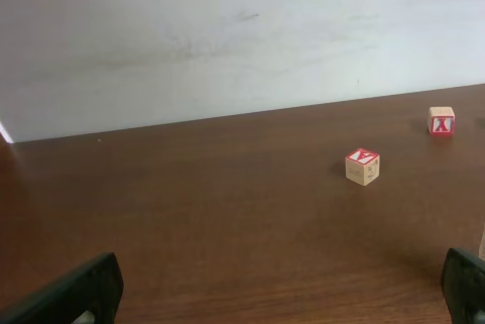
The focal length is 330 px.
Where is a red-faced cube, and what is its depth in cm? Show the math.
Location: (441, 122)
Endpoints: (441, 107), (441, 134)
Size in pixels = 134 - 107 = 27 px
Real size: about 4.0 cm
Depth = focal length * real size / size in pixels = 330 * 4.0 / 27 = 48.9 cm
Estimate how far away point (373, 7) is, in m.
0.547
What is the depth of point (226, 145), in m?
0.530
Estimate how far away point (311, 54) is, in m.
0.583
